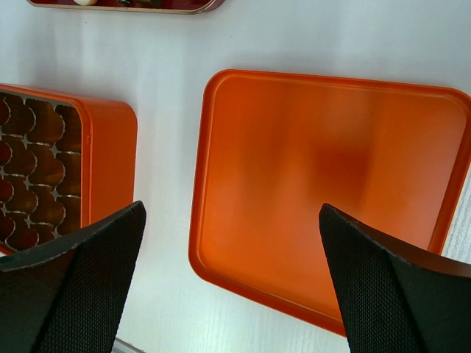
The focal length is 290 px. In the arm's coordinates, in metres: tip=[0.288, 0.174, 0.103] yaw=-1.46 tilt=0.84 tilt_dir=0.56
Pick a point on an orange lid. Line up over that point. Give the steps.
Orange lid: at (291, 143)
Spot straight below the gripper: (281, 185)
Error right in the picture ≈ 0.008 m
Error up in the picture ≈ 0.032 m
Picture right, in the arm's axes = (cos(yaw), sin(yaw)) = (cos(-1.46), sin(-1.46)) = (0.111, -0.994)
Picture up, in the arm's axes = (-sin(yaw), cos(yaw)) = (0.994, 0.111)
Move = error right · picture right + error up · picture up = 0.008 · (0.111, -0.994) + 0.032 · (0.994, 0.111) = (0.033, -0.004) m
New position = tip + move = (0.288, 0.174) + (0.033, -0.004) = (0.321, 0.170) m
Distance to move = √(0.033² + (-0.004)²) = 0.033 m
Lined up before the move (within 0.02 m)? 0.033 ≥ 0.02, so no
